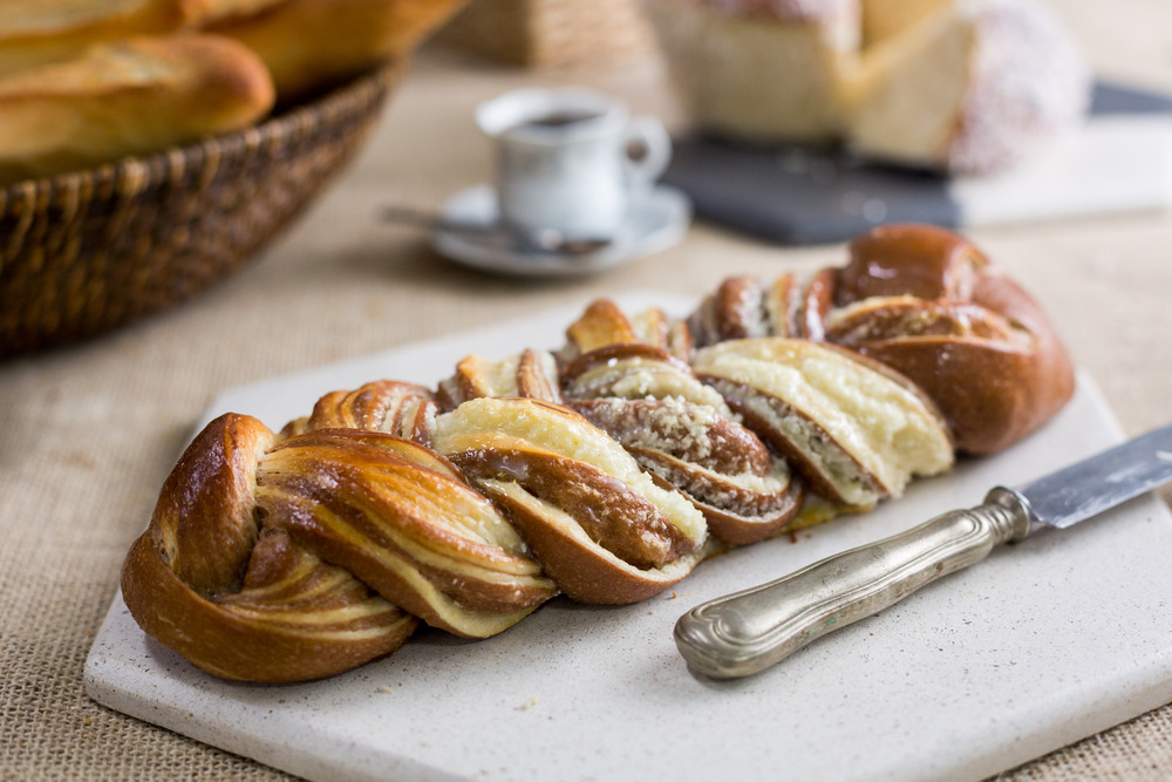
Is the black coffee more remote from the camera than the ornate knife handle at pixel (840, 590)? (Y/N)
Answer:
Y
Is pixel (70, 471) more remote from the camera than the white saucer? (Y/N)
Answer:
N
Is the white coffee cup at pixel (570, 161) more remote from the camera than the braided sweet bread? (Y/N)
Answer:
Y
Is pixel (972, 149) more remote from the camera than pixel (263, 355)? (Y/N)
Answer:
Y
